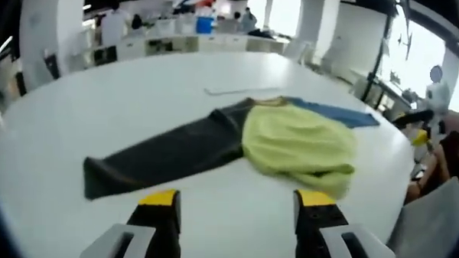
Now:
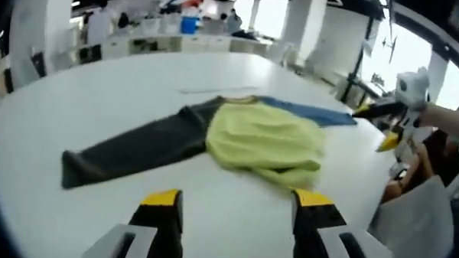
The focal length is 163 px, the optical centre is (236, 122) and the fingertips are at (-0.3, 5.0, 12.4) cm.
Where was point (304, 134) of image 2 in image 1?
[336, 136]
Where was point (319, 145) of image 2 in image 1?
[352, 147]
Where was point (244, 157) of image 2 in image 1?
[285, 161]
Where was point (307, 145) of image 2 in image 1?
[342, 147]
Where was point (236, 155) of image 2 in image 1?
[277, 160]
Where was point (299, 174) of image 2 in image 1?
[336, 177]
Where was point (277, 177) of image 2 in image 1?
[315, 181]
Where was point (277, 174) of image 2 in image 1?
[315, 178]
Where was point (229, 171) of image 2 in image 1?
[269, 177]
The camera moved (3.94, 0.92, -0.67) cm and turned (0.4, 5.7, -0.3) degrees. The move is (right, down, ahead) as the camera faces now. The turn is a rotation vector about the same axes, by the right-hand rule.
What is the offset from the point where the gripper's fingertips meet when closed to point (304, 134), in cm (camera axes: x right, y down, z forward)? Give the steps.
Match in image 1: (336, 136)
Lens distortion: too large to triangulate
Estimated depth ≈ 33.6 cm
Right of the camera ≈ 15.0 cm
Down from the camera ≈ 2.6 cm
From the fingertips = (right, down, depth) − fingertips = (15.0, 2.6, 33.6) − (-0.3, 5.0, 12.4) = (15.3, -2.4, 21.2) cm
Between the fingers? no
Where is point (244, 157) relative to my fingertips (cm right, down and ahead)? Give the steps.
Match in image 1: (285, 161)
Lens distortion: too large to triangulate
Estimated depth ≈ 28.3 cm
Right of the camera = (x − centre x) × depth ÷ focal length = (244 − 236) × 28.3 ÷ 163 = 1.4 cm
Down from the camera = (y − centre y) × depth ÷ focal length = (157 − 122) × 28.3 ÷ 163 = 6.1 cm
From the fingertips = (right, down, depth) − fingertips = (1.4, 6.1, 28.3) − (-0.3, 5.0, 12.4) = (1.7, 1.1, 15.9) cm
Between the fingers? no
